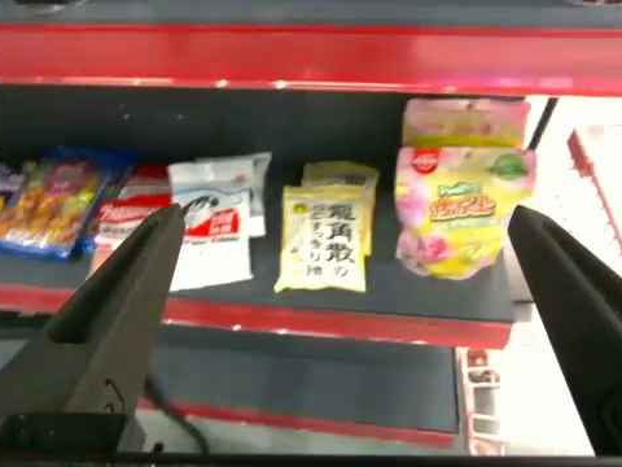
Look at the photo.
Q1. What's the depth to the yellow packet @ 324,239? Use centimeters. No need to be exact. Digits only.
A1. 66

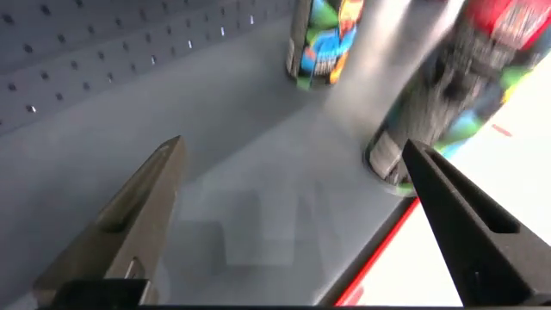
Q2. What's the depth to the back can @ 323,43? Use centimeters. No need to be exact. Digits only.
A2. 29

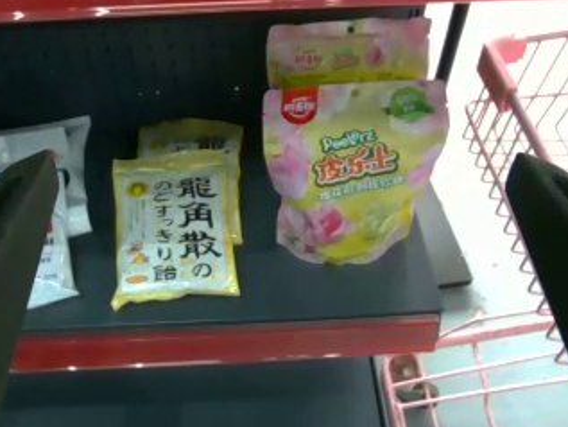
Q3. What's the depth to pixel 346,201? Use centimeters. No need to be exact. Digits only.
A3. 59

